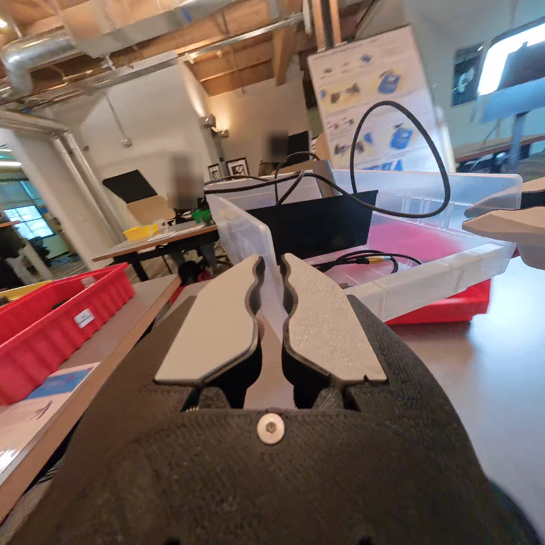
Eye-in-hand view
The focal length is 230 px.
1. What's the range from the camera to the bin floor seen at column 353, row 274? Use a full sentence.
The bin floor seen at column 353, row 274 is at a depth of 270 millimetres.
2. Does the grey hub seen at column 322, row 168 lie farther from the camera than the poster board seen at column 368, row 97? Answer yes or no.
no
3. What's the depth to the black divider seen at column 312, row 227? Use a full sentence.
The black divider seen at column 312, row 227 is at a depth of 263 millimetres.
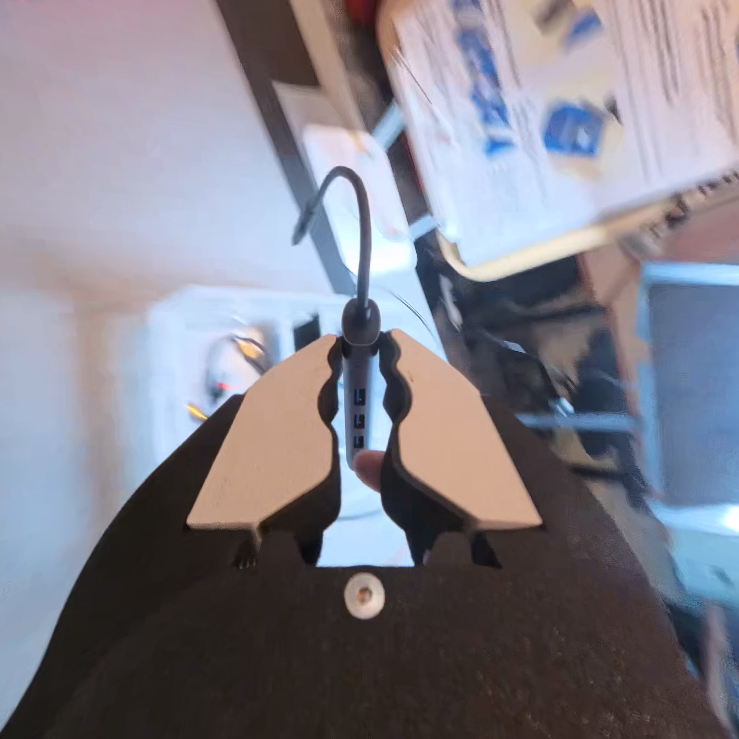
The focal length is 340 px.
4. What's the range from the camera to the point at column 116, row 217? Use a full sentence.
The point at column 116, row 217 is at a depth of 319 millimetres.
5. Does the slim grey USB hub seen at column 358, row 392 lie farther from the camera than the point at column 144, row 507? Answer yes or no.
yes
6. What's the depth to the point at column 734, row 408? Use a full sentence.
The point at column 734, row 408 is at a depth of 237 millimetres.
